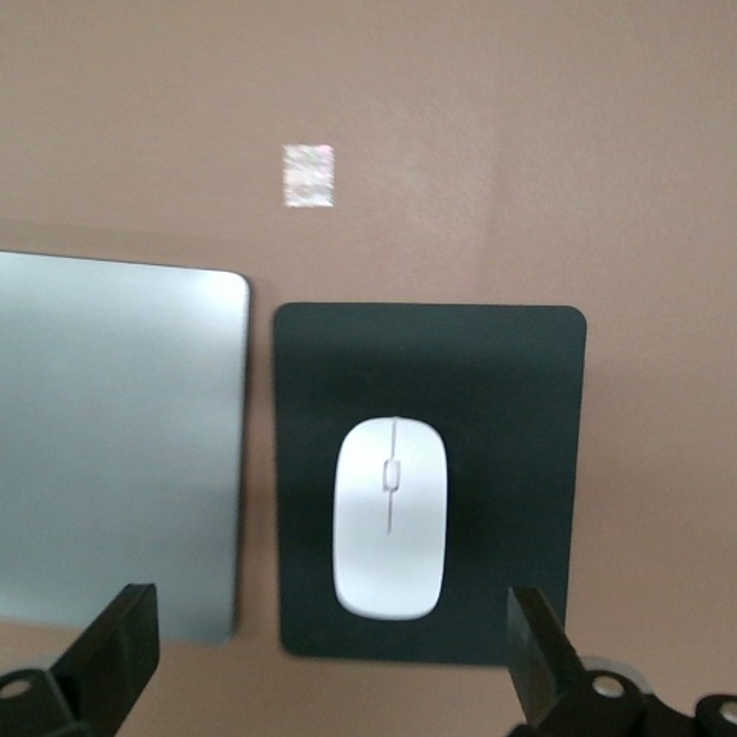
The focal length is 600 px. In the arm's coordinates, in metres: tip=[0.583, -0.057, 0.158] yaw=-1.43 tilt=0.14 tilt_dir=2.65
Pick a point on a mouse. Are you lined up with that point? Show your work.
Mouse: pixel (392, 469)
Spot straight below the gripper: (376, 433)
Offset right in the picture ≈ 0.009 m
Offset up in the picture ≈ -0.017 m
Picture right, in the arm's axes = (cos(yaw), sin(yaw)) = (cos(-1.43), sin(-1.43)) = (0.140, -0.990)
Picture up, in the arm's axes = (-sin(yaw), cos(yaw)) = (0.990, 0.140)
Move = offset right × picture right + offset up × picture up = 0.009 × (0.140, -0.990) + (-0.017) × (0.990, 0.140) = (-0.016, -0.011) m
Goal = tip + move = (0.583, -0.057) + (-0.016, -0.011) = (0.567, -0.068) m
Length of the move = √((-0.016)² + (-0.011)²) = 0.019 m
Lined up (within 0.02 m)? 0.019 < 0.02, so yes
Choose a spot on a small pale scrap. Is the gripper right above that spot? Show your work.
Small pale scrap: pixel (307, 180)
Spot straight below the gripper: (376, 433)
Offset right in the picture ≈ -0.033 m
Offset up in the picture ≈ 0.131 m
Picture right, in the arm's axes = (cos(yaw), sin(yaw)) = (cos(-1.43), sin(-1.43)) = (0.140, -0.990)
Picture up, in the arm's axes = (-sin(yaw), cos(yaw)) = (0.990, 0.140)
Move = offset right × picture right + offset up × picture up = -0.033 × (0.140, -0.990) + 0.131 × (0.990, 0.140) = (0.125, 0.051) m
Goal = tip + move = (0.583, -0.057) + (0.125, 0.051) = (0.708, -0.006) m
Length of the move = √(0.125² + 0.051²) = 0.135 m
Lined up (within 0.02 m)? 0.135 ≥ 0.02, so no
